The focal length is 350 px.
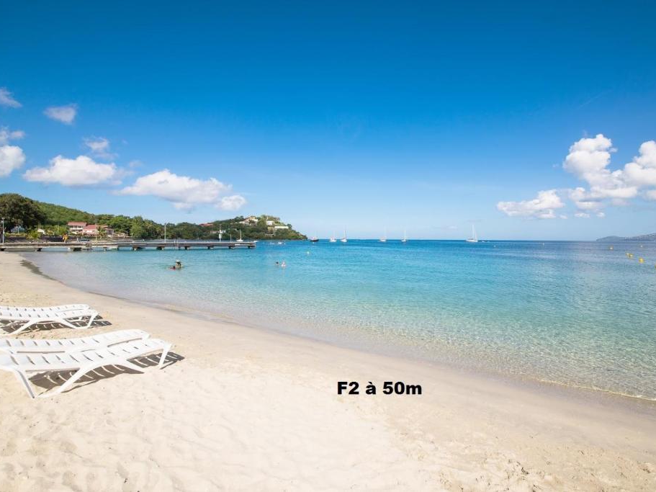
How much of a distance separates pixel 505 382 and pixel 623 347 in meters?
5.63

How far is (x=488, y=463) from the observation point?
4230 mm

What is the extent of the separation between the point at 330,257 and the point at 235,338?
56.4m

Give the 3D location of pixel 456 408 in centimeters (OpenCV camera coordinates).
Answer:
(225, 283, 602)

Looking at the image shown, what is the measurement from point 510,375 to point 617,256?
86.9 meters

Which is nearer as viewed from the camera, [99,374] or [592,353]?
[99,374]

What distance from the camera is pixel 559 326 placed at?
1301cm

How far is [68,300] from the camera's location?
15.4 metres

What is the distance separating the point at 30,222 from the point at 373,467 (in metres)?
102

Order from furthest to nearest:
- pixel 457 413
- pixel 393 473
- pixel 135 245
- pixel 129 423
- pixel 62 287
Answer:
pixel 135 245 > pixel 62 287 > pixel 457 413 > pixel 129 423 > pixel 393 473

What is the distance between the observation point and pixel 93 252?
2470 inches

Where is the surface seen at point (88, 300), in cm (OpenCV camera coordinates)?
(-1059, 241, 1575)

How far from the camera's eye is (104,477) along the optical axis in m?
3.54

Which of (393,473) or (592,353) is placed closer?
(393,473)

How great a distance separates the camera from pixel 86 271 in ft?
103

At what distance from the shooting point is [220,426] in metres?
4.73

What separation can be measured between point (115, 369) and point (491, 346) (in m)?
9.70

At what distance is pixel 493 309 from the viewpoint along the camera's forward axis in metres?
16.1

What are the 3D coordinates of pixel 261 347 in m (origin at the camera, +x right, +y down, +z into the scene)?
(-1.74, 2.70, 9.29)

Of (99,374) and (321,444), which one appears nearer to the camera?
(321,444)

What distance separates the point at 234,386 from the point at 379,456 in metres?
3.03

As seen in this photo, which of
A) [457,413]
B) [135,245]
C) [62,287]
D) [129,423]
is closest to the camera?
[129,423]

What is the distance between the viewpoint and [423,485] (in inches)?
145
